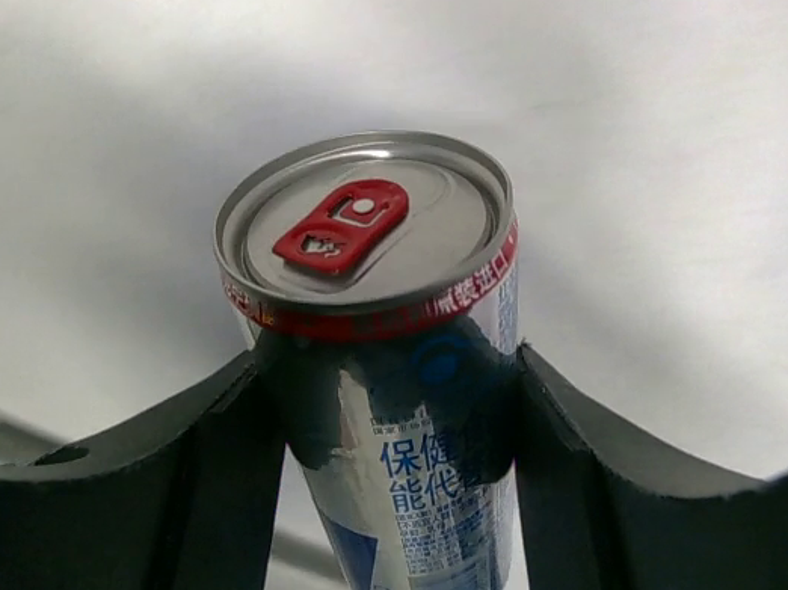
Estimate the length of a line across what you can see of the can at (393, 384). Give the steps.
Actual size ≈ 4.8 cm
Opposite edges: (264, 384), (515, 384)
Size in the image = 515 − 264 = 251 px
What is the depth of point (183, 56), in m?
0.132
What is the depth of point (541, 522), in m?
0.109
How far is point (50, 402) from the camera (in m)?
0.159
